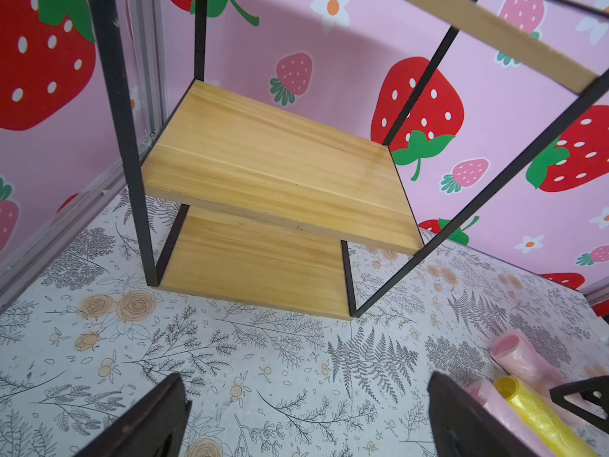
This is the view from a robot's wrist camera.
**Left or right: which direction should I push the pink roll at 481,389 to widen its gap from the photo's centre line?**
right

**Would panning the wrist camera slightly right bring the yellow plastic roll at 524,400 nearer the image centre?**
yes

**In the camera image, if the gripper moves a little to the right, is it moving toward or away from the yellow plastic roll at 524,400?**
toward

